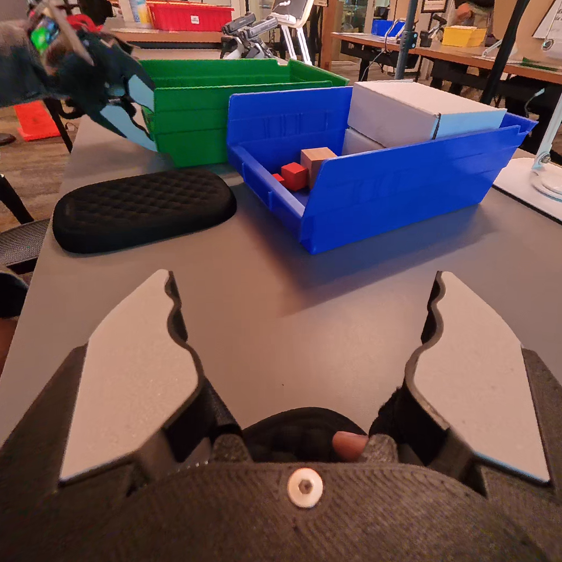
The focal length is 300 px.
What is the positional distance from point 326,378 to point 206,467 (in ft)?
0.525

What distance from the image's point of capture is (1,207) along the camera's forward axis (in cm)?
185.3

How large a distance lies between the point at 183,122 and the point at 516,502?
0.463 m

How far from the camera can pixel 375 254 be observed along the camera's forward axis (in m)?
0.302

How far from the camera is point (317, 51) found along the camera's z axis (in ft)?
12.006

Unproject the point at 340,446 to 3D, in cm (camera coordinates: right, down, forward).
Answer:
(3.2, 8.5, 14.9)

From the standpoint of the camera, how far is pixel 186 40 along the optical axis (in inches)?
61.59

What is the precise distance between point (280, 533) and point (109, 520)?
1.05 inches

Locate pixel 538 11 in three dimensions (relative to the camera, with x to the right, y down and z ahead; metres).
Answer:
(0.344, -0.356, 0.364)

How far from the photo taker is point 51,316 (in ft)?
0.814

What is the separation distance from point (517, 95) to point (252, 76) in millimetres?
1645

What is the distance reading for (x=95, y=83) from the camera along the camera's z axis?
1.307ft

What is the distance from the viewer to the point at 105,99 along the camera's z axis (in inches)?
16.44

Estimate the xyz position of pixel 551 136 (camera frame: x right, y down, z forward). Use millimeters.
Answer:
(415, -220, 415)

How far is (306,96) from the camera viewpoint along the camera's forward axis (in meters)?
0.387

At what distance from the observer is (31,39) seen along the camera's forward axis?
34.5cm
